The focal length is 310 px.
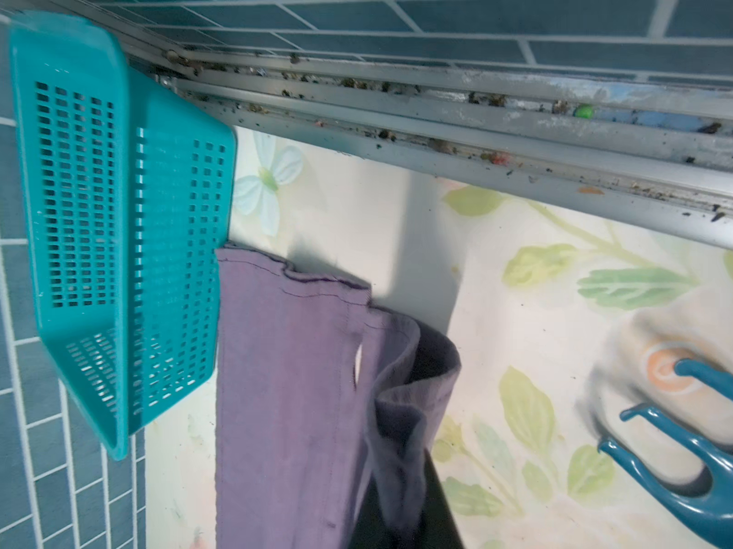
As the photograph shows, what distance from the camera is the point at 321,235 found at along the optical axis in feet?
0.915

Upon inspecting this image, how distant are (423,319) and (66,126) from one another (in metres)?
0.465

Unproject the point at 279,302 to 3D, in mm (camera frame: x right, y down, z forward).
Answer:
(-82, 26, 310)

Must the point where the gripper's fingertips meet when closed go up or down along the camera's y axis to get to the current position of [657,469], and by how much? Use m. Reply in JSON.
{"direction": "down", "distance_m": 0.046}

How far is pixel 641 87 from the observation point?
175 millimetres

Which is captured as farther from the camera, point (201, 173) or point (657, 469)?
point (201, 173)

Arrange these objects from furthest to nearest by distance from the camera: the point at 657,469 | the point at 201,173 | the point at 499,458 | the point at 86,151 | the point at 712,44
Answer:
the point at 86,151
the point at 201,173
the point at 499,458
the point at 657,469
the point at 712,44

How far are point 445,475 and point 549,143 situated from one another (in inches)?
9.10

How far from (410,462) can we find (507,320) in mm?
141

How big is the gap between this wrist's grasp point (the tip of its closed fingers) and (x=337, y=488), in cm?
24.3

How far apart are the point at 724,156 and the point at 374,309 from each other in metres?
0.233

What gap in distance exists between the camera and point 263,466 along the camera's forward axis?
36.2cm

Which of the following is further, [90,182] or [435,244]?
[90,182]

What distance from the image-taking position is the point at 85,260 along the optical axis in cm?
45.5

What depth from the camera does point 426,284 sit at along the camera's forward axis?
0.222m

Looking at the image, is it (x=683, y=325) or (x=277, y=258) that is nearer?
(x=683, y=325)

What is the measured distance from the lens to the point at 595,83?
18.8 centimetres

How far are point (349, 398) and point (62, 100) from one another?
44.8cm

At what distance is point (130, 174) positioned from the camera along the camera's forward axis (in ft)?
0.843

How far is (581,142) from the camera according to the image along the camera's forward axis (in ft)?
0.639

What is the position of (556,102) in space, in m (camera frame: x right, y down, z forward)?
(0.134, -0.113, 0.208)

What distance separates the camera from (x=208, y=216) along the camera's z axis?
328mm

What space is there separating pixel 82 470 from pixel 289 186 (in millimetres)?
608

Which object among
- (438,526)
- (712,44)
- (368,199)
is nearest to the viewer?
(438,526)

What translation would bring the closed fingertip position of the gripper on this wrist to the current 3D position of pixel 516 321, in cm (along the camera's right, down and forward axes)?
(8.7, -2.5, 9.4)

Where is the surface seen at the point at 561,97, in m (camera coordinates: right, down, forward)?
(0.134, -0.113, 0.202)

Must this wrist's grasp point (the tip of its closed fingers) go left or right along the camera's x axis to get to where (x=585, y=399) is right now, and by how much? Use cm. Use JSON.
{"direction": "right", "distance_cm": 12.0}
